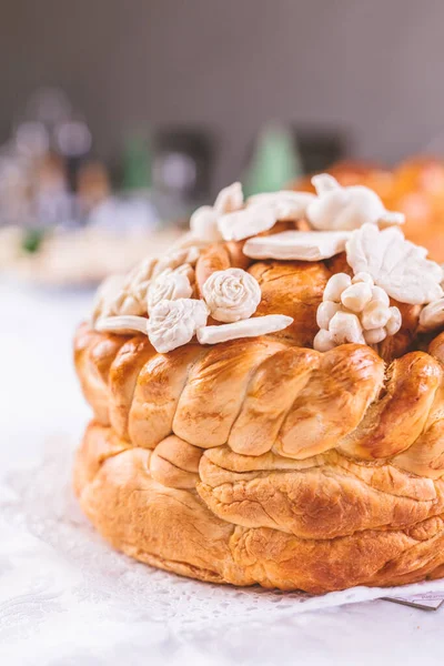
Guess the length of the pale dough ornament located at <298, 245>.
Roughly 6.1cm.
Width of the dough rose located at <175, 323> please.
I'd estimate 3.8cm.
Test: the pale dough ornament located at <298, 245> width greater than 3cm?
nope
